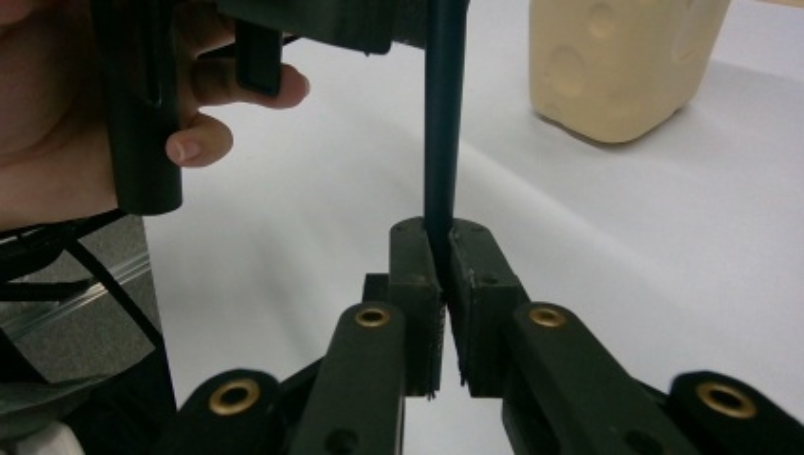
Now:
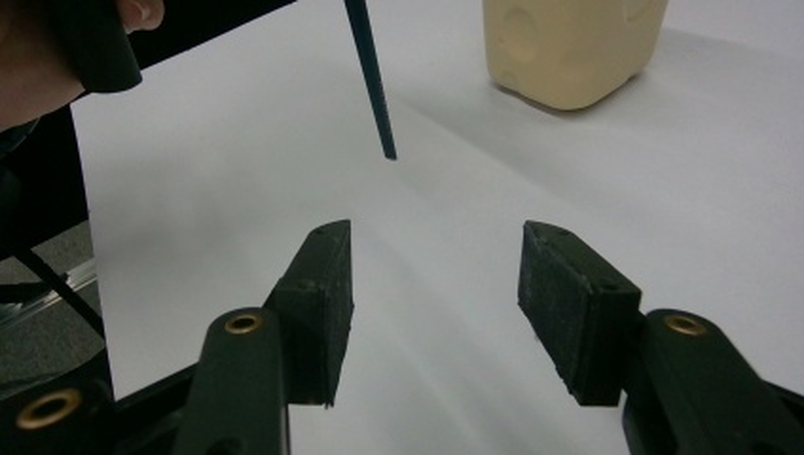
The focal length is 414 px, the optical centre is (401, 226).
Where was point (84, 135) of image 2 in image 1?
hidden
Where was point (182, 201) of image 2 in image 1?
[234, 221]
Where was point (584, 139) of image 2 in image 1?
[629, 172]
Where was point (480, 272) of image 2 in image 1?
hidden
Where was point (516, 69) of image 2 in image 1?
[561, 101]
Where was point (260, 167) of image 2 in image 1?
[308, 190]
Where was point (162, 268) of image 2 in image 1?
[217, 286]
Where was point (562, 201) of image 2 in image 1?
[608, 236]
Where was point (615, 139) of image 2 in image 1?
[660, 173]
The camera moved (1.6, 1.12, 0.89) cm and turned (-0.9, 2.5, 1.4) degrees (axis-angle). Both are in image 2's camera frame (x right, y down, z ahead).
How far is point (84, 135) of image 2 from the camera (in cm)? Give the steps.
In image 1: hidden, so can't triangulate
Estimated depth ≈ 36.4 cm
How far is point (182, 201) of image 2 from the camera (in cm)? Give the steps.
In image 1: (234, 221)
Lens distortion: small
With the camera's turn undone = (234, 221) rotated by (0.9, -2.5, -1.4) degrees = (212, 219)
Disparity in x = 212 - 182 = 30 px
Pixels from centre = 212 - 401 = -189 px
Depth = (focal length * move right - pixels from centre * move ahead) / disparity = (414 * 1.6 - (-189) * 0.89) / 30 = (662.4 - (-168.21)) / 30 = 830.61 / 30 = 27.7 cm
